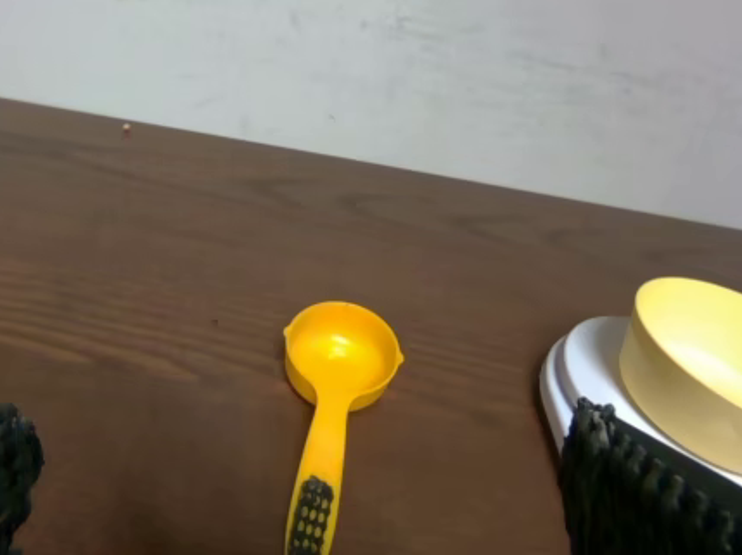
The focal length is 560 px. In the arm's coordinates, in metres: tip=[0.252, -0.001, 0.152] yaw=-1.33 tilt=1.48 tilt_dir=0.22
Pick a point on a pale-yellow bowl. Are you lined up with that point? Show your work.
Pale-yellow bowl: at (737, 379)
Going straight down, the gripper lands: below the image
Offset right in the image: about 0.278 m
Offset up in the image: about 0.173 m
Image right, in the arm's axes = (cos(yaw), sin(yaw)) = (cos(-1.33), sin(-1.33)) = (0.238, -0.971)
Image up, in the arm's axes = (-sin(yaw), cos(yaw)) = (0.971, 0.238)
Move = offset right * image right + offset up * image up = 0.278 * (0.238, -0.971) + 0.173 * (0.971, 0.238) = (0.234, -0.229) m
Goal = tip + move = (0.252, -0.001) + (0.234, -0.229) = (0.486, -0.230) m
Distance to move = sqrt(0.234^2 + (-0.229)^2) = 0.327 m
Lined up (within 0.02 m)? 0.327 >= 0.02, so no
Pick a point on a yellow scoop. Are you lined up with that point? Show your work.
Yellow scoop: at (345, 358)
Going straight down, the gripper lands: below the image
Offset right in the image: about 0.052 m
Offset up in the image: about 0.191 m
Image right, in the arm's axes = (cos(yaw), sin(yaw)) = (cos(-1.33), sin(-1.33)) = (0.238, -0.971)
Image up, in the arm's axes = (-sin(yaw), cos(yaw)) = (0.971, 0.238)
Move = offset right * image right + offset up * image up = 0.052 * (0.238, -0.971) + 0.191 * (0.971, 0.238) = (0.198, -0.005) m
Goal = tip + move = (0.252, -0.001) + (0.198, -0.005) = (0.450, -0.006) m
Distance to move = sqrt(0.198^2 + (-0.005)^2) = 0.198 m
Lined up (within 0.02 m)? 0.198 >= 0.02, so no
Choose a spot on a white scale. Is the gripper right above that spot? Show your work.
White scale: at (580, 372)
Going straight down, the gripper lands: below the image
Offset right in the image: about 0.180 m
Offset up in the image: about 0.169 m
Image right, in the arm's axes = (cos(yaw), sin(yaw)) = (cos(-1.33), sin(-1.33)) = (0.238, -0.971)
Image up, in the arm's axes = (-sin(yaw), cos(yaw)) = (0.971, 0.238)
Move = offset right * image right + offset up * image up = 0.180 * (0.238, -0.971) + 0.169 * (0.971, 0.238) = (0.207, -0.135) m
Goal = tip + move = (0.252, -0.001) + (0.207, -0.135) = (0.459, -0.136) m
Distance to move = sqrt(0.207^2 + (-0.135)^2) = 0.247 m
Lined up (within 0.02 m)? 0.247 >= 0.02, so no
